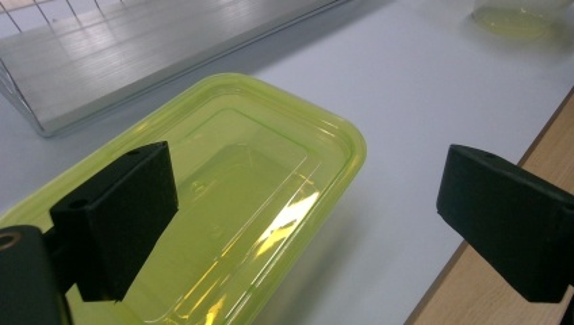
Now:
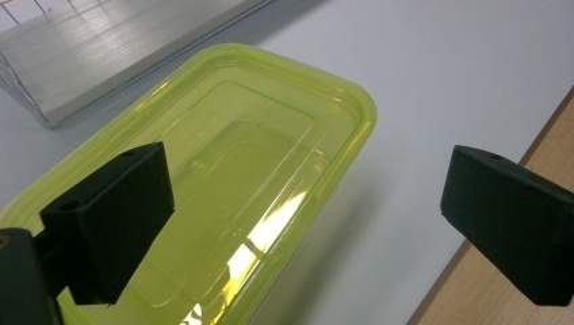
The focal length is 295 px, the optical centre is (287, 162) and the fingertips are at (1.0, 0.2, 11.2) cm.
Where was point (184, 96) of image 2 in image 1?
[183, 117]
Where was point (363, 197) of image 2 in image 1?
[348, 228]
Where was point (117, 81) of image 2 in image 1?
[117, 97]
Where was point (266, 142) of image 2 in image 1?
[261, 169]
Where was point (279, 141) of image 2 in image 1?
[273, 168]
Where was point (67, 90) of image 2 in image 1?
[66, 101]
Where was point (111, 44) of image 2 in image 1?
[114, 60]
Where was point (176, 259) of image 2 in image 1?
[166, 277]
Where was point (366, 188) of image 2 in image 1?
[350, 221]
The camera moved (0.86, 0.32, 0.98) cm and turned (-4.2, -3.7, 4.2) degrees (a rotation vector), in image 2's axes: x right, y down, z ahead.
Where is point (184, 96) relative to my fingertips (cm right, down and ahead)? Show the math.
In image 1: (183, 117)
Lens distortion: small
Without the rotation = (183, 117) rotated by (4.2, 3.7, -4.2) degrees = (199, 103)
Shift in x = 199 - 184 = 15 px
Pixels from centre = 199 - 287 = -88 px
Depth = (focal length * move right - pixels from centre * move ahead) / shift = (295 * 0.86 - (-88) * 0.98) / 15 = (253.7 - (-86.24)) / 15 = 339.94 / 15 = 22.7 cm
Right of the camera = (x - centre x) * depth / focal length = (184 - 287) * 22.7 / 295 = -7.9 cm
Down from the camera = (y - centre y) * depth / focal length = (96 - 162) * 22.7 / 295 = -5.1 cm
From the fingertips = (right, down, depth) - fingertips = (-7.9, -5.1, 22.7) - (1.0, 0.2, 11.2) = (-8.9, -5.3, 11.5) cm
Would closing now pinch that exact spot? no
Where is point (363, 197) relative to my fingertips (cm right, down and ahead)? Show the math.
In image 1: (348, 228)
Lens distortion: small
Without the rotation = (348, 228) rotated by (4.2, 3.7, -4.2) degrees = (371, 201)
Shift in x = 371 - 363 = 8 px, too small to triangulate
Estimated depth: about 16.7 cm
Right of the camera = (x - centre x) * depth / focal length = (363 - 287) * 16.7 / 295 = 4.3 cm
Down from the camera = (y - centre y) * depth / focal length = (197 - 162) * 16.7 / 295 = 2.0 cm
From the fingertips = (right, down, depth) - fingertips = (4.3, 2.0, 16.7) - (1.0, 0.2, 11.2) = (3.3, 1.8, 5.5) cm
Would closing now pinch that exact spot? no
